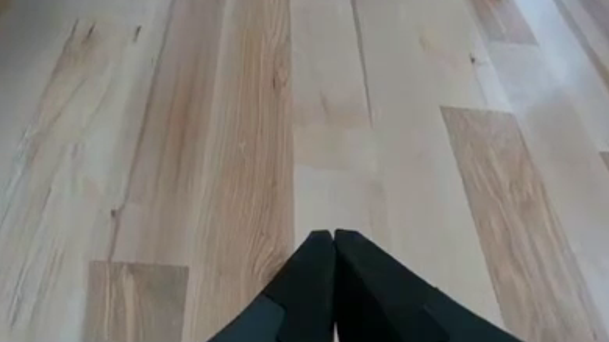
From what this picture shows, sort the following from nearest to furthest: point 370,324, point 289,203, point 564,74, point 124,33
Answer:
point 370,324 < point 289,203 < point 124,33 < point 564,74

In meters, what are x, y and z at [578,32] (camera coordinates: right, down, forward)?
(0.207, -0.105, 0.385)

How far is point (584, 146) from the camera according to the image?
0.300 metres

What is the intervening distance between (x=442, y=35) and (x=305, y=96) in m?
0.126

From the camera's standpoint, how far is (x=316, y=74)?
30.3cm

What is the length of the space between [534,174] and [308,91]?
133 mm

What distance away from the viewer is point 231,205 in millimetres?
232

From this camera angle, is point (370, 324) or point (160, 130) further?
point (160, 130)

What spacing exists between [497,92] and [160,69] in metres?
0.206

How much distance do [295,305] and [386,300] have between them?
0.042ft

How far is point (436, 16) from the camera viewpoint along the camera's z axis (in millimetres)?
369

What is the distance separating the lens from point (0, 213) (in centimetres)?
21.0

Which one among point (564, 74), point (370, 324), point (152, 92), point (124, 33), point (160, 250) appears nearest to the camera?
point (370, 324)

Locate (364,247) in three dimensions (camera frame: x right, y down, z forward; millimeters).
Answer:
(11, 14, 94)

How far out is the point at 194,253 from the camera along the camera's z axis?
213 millimetres

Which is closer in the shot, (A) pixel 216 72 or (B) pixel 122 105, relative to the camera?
(B) pixel 122 105

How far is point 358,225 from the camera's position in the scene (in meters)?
0.236

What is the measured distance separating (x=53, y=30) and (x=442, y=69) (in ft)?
0.786

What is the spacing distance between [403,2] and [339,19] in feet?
0.196

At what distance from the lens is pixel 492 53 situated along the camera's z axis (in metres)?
0.348

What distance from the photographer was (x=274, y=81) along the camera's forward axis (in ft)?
0.960

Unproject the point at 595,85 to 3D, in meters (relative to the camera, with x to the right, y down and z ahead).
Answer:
(0.196, -0.058, 0.343)

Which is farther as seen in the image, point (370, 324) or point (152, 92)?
point (152, 92)
